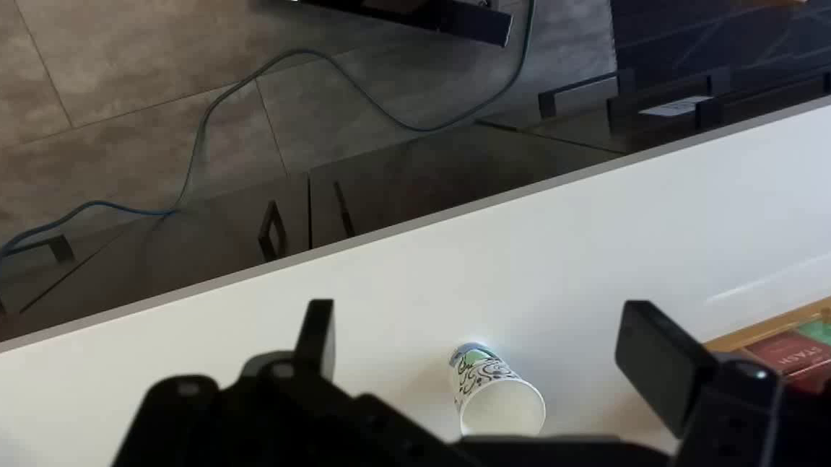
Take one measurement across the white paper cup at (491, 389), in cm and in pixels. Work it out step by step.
Real size ≈ 8.7 cm
Opposite edges: (451, 389), (536, 389)
Size in pixels = 536 - 451 = 85 px
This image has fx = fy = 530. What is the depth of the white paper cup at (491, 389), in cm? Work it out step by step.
Depth = focal length * real size / size in pixels = 530 * 8.7 / 85 = 54.2 cm
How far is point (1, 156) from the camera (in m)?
1.57
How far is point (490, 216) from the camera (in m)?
0.57
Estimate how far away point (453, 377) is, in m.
0.59
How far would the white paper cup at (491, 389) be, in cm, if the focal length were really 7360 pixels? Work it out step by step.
Depth = focal length * real size / size in pixels = 7360 * 8.7 / 85 = 753.3 cm
